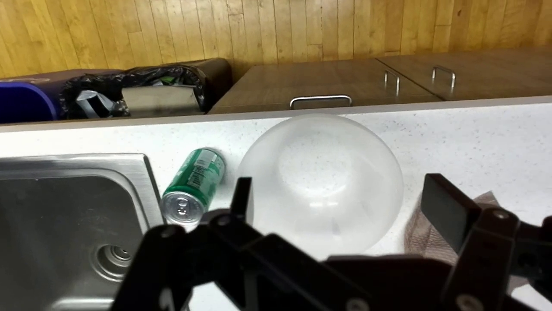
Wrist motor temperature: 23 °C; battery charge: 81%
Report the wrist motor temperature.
The wrist motor temperature is 23 °C.
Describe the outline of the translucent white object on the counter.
Round
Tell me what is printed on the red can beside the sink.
The can beside the sink is actually green, and its printing is too small to read clearly.
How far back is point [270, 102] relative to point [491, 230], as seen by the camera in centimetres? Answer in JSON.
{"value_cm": 52.9}
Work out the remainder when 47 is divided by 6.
The remainder is 5, since 6 times 7 is 42.
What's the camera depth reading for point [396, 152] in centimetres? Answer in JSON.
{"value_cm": 43.8}
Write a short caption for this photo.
Robot gripper above a kitchen counter
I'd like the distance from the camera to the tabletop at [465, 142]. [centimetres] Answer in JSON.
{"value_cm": 42.5}
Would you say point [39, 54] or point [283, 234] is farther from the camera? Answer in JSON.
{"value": "point [39, 54]"}
